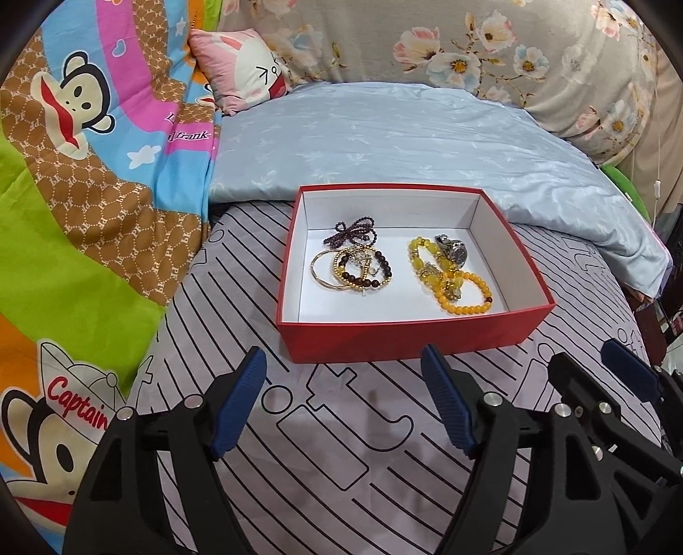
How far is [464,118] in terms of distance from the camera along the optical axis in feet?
2.068

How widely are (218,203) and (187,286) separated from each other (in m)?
0.160

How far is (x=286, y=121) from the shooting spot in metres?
0.534

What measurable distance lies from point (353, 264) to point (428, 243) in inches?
3.80

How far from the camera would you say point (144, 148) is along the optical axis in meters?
0.311

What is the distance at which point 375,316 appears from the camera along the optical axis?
0.808 feet

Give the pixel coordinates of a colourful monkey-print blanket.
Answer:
[86,192]

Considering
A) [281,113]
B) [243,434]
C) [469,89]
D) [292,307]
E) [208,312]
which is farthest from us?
[469,89]

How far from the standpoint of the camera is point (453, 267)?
0.881ft

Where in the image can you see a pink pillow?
(243, 68)

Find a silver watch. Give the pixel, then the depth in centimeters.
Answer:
(453, 250), 27.3 centimeters

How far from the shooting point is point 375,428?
0.584ft

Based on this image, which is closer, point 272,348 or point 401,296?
point 272,348

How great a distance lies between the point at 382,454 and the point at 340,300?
0.492ft

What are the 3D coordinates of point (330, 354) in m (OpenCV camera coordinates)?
(-0.009, 0.060, 0.200)

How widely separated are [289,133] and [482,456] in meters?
0.568

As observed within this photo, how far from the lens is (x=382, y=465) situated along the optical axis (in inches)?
6.25

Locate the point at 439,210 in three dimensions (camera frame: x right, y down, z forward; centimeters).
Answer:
(12.5, -8.5, 31.2)

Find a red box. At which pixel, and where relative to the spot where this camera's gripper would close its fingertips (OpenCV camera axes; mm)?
[401, 337], offset (43, 9, 51)

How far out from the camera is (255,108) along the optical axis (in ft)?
2.186

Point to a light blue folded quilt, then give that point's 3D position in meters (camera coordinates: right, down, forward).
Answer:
[384,141], at (0.081, -0.256, 0.445)

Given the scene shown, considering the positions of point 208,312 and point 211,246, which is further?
point 211,246
